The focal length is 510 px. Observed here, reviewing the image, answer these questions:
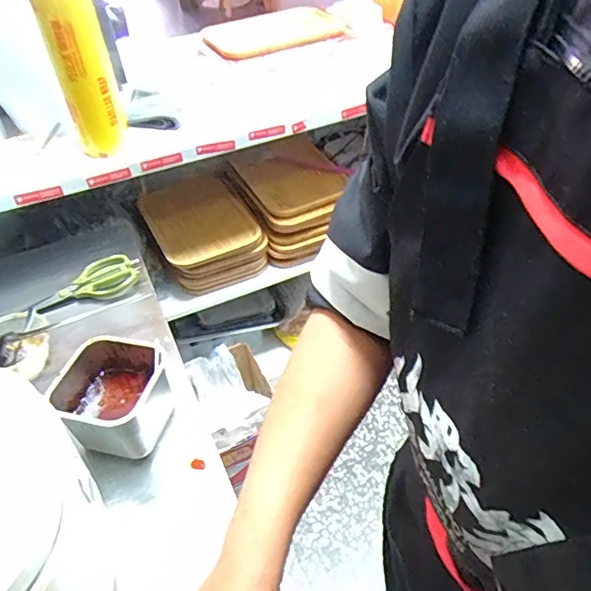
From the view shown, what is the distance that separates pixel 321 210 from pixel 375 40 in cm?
60.4

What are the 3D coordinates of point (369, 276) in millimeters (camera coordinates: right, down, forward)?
(49, -13, 337)

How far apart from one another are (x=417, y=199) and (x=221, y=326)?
1303 millimetres

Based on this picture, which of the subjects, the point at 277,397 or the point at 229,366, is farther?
the point at 229,366

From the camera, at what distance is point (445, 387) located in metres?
0.25

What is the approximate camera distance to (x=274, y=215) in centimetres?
129.6

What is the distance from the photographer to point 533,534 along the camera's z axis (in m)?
0.22

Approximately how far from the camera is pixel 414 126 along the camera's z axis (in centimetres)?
24.2

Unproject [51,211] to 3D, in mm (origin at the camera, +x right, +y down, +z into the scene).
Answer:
(-545, -188, 1136)

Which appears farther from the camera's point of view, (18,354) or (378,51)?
(378,51)

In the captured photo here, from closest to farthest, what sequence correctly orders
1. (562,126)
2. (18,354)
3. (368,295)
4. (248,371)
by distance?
1. (562,126)
2. (368,295)
3. (18,354)
4. (248,371)

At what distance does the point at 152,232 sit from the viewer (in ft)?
4.05

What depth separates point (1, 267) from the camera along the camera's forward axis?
0.92 meters

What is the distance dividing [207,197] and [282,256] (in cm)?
26.7

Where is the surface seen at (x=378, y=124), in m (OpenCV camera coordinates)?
(0.047, -0.096, 0.287)

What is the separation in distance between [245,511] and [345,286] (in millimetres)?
177

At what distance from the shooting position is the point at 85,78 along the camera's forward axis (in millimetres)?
974

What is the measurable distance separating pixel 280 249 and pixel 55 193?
0.56 metres

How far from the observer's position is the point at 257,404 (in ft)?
4.65

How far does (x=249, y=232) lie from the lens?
125.8 cm

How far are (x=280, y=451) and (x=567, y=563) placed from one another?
209mm

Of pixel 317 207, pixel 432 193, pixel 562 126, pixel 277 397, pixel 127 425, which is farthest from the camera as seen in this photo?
pixel 317 207

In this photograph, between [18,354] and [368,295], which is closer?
[368,295]
